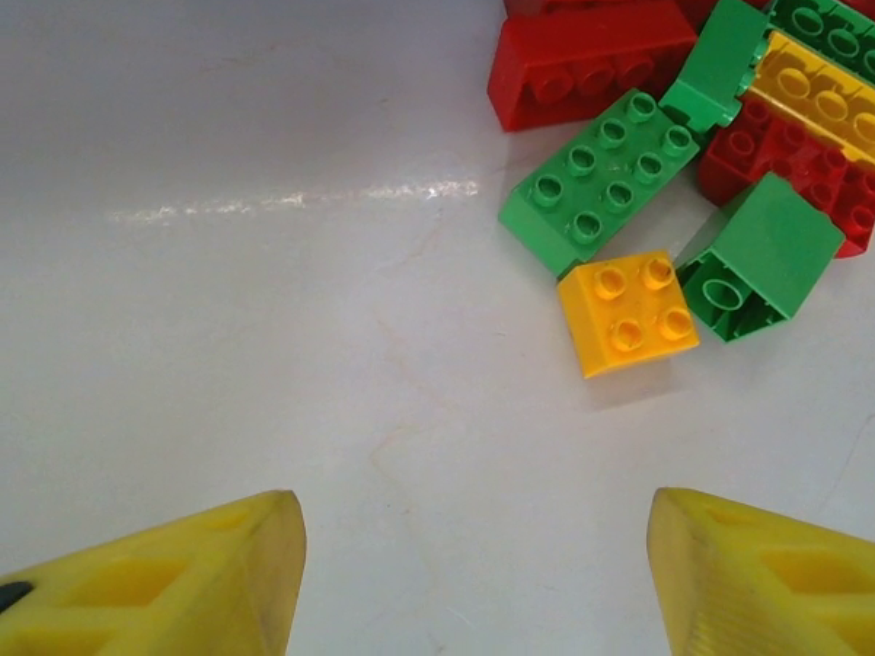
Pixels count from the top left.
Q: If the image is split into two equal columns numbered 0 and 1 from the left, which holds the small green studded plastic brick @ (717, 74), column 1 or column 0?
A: column 1
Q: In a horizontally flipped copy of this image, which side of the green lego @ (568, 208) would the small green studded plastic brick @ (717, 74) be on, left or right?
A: left
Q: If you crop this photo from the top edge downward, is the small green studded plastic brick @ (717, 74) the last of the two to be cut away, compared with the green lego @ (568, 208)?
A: no
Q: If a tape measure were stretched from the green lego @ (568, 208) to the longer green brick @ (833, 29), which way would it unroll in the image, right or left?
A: right
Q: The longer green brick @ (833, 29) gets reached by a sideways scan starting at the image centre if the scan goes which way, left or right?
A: right
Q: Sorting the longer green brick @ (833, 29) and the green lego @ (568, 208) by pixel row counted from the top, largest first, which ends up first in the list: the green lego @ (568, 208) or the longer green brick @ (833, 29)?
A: the green lego
